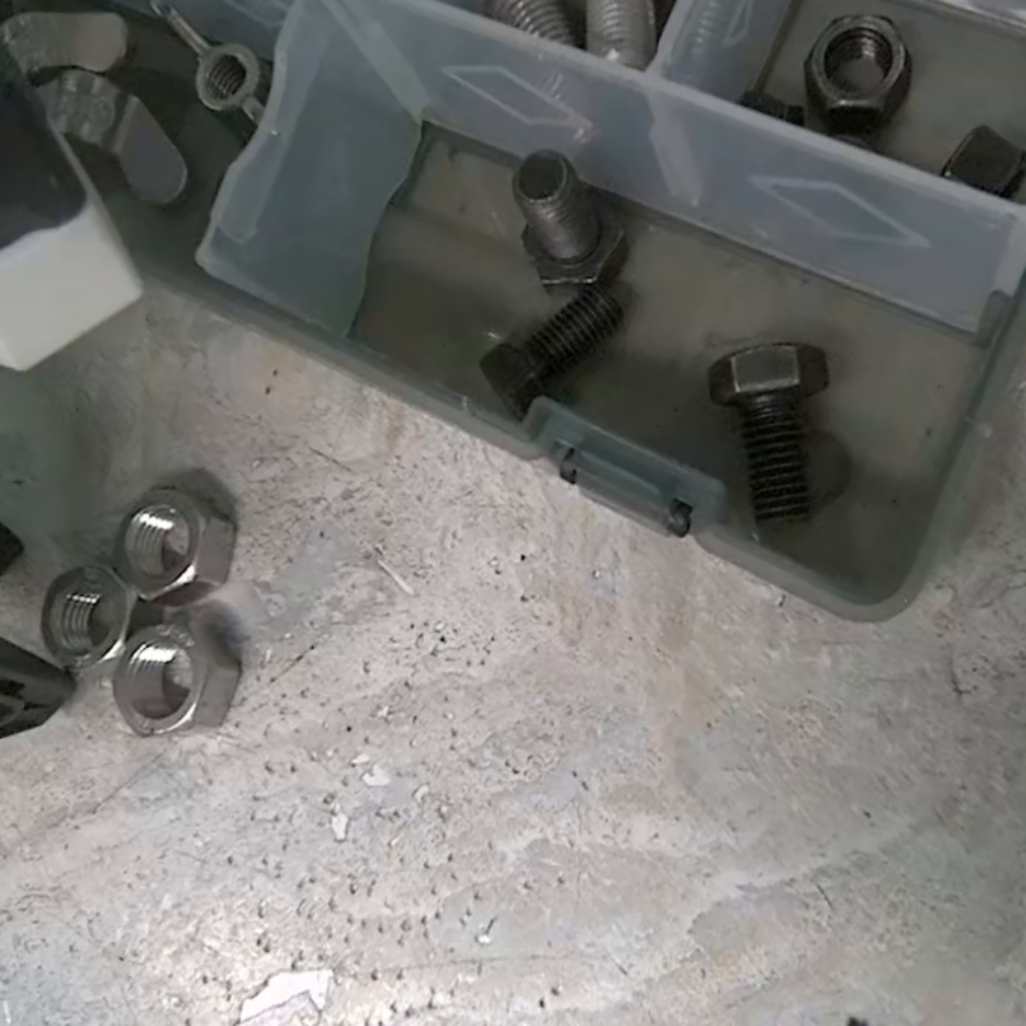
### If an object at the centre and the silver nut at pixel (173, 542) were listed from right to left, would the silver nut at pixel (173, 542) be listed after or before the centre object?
After.

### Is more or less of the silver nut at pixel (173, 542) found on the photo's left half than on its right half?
More.

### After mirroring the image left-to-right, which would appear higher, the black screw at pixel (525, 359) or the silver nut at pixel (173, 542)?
The black screw.

